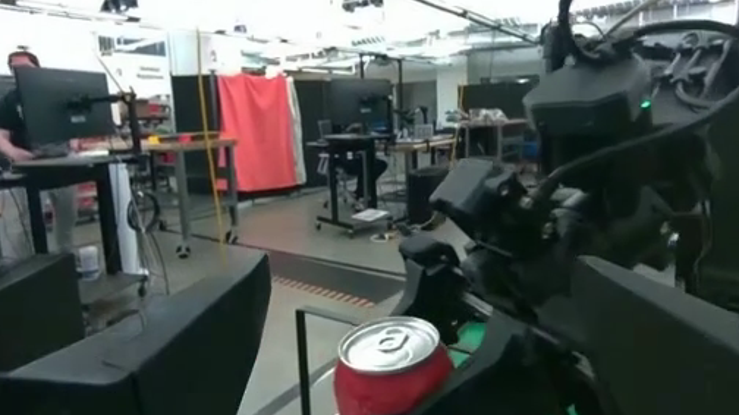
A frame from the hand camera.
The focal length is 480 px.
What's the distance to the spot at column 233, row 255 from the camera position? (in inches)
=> 156.0 in
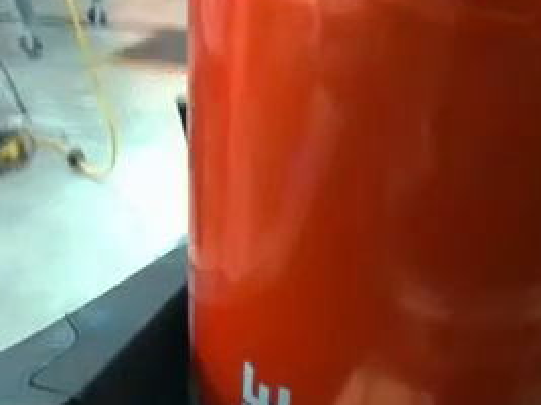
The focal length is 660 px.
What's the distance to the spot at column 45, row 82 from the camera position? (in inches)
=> 138.5 in
